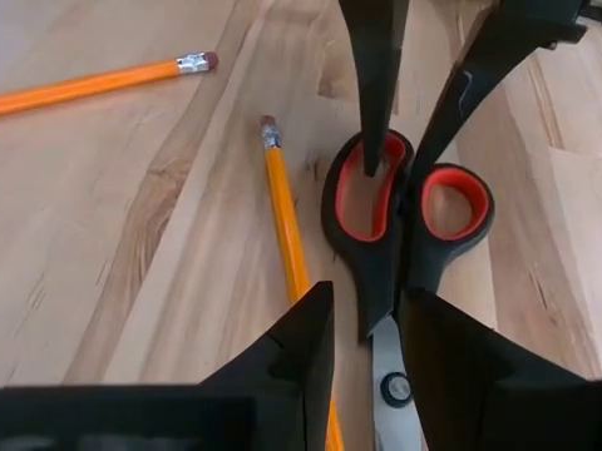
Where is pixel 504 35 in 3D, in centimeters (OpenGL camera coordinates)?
(6.8, 6.4, -13.0)

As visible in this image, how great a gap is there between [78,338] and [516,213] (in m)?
0.18

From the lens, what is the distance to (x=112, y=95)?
0.616 ft

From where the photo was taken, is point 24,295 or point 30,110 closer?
point 24,295

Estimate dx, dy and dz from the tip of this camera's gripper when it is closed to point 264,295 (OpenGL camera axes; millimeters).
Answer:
(-32, -6, -39)

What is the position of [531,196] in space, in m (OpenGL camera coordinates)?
(0.115, 0.015, -0.194)

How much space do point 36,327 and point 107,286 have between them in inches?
0.88

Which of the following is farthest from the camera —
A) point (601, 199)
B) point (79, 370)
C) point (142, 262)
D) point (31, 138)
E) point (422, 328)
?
point (601, 199)

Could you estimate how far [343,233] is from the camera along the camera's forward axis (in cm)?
15.8

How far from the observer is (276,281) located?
0.15 meters

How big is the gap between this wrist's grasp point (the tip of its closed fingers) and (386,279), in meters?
0.04

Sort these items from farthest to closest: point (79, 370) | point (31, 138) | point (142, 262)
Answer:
point (31, 138) > point (142, 262) > point (79, 370)

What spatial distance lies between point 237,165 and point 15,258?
8.5cm

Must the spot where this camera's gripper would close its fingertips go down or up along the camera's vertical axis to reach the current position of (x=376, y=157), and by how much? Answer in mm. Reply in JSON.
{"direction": "up", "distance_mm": 45}

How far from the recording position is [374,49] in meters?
0.14

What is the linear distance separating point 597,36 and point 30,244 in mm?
394

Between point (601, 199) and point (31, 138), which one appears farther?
point (601, 199)

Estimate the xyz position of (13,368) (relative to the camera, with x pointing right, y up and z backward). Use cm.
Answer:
(-8.3, -4.2, -12.3)

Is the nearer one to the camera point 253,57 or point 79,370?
point 79,370

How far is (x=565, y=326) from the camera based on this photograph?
0.514 ft

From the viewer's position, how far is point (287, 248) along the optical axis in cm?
15.5

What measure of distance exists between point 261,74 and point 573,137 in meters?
0.18

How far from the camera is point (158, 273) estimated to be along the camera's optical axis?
145 millimetres

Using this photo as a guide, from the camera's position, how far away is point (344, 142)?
0.19 metres

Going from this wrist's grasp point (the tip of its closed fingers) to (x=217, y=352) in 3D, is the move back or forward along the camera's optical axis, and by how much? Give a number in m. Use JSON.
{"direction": "forward", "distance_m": 0.026}

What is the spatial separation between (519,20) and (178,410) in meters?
0.15

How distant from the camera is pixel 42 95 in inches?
6.95
